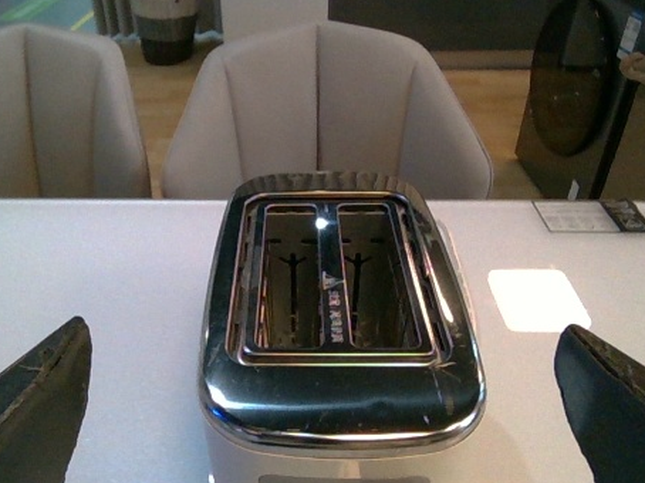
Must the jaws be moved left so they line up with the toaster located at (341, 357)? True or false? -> False.
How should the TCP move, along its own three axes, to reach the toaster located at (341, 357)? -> Right: 2.6 cm; down: 14.3 cm; forward: 14.2 cm.
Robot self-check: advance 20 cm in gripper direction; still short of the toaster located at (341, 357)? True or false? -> False.
